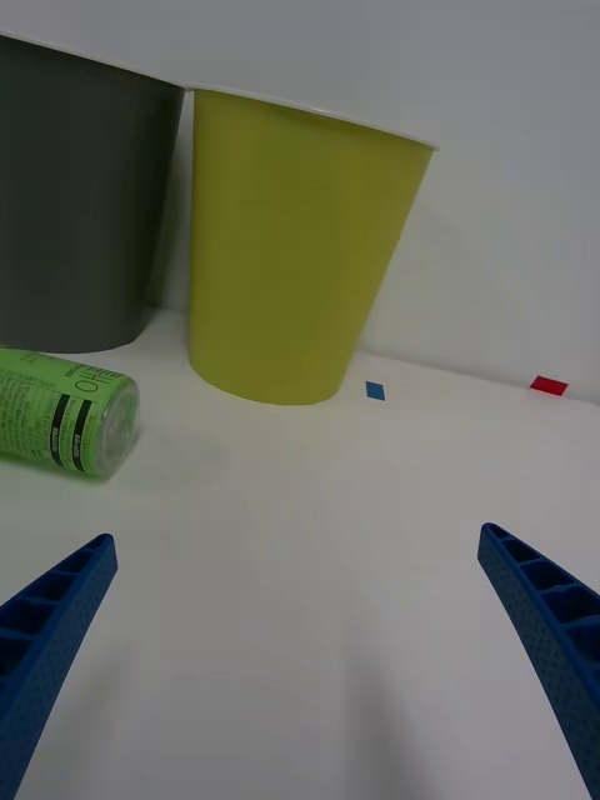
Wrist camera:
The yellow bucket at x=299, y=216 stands 22.2 centimeters high.
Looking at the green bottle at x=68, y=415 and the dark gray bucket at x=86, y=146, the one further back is the dark gray bucket.
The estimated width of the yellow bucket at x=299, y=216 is 16.4 centimeters.
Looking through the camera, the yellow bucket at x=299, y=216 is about 35.1 centimeters away.
